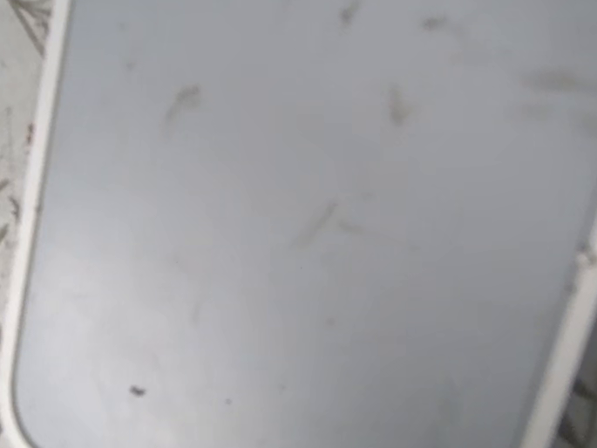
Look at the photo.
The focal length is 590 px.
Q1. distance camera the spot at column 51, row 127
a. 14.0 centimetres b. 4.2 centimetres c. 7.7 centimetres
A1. c.

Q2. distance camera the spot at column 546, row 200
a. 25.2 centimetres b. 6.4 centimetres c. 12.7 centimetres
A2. b.

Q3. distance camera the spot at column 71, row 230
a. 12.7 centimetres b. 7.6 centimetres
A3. b.

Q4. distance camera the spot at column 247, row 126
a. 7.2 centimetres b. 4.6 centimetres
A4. a.

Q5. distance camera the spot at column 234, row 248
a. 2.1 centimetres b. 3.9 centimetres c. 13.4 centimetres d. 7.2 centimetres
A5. d.

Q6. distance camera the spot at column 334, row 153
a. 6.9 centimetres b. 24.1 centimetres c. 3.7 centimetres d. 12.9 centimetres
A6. a.

